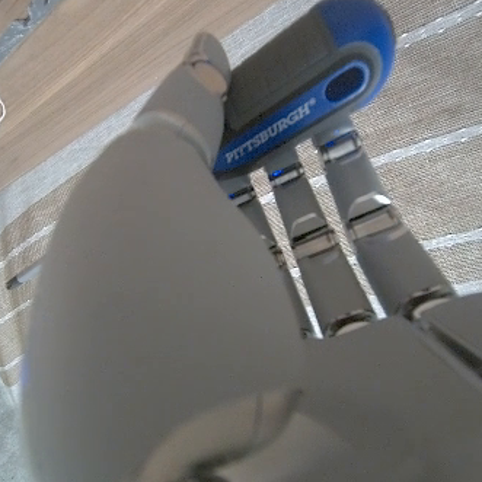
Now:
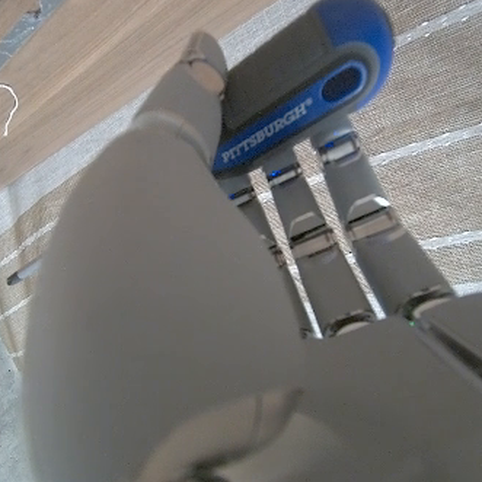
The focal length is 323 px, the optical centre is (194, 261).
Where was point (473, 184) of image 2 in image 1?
[454, 188]
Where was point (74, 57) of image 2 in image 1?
[63, 65]
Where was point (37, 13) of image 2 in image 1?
[26, 21]
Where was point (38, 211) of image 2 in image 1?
[25, 222]
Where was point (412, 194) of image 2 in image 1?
[397, 199]
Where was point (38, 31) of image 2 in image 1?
[27, 38]
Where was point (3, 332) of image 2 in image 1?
out of view
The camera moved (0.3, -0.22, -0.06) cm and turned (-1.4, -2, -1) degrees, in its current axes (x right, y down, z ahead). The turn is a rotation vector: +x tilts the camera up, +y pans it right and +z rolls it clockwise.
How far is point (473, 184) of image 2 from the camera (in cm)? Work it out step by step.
In image 1: (454, 188)
Lens distortion: small, but non-square pixels can throw off triangulation
Estimated depth ≈ 35.5 cm
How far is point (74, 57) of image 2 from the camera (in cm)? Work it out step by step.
In image 1: (63, 65)
Lens distortion: small, but non-square pixels can throw off triangulation
Estimated depth ≈ 30.8 cm
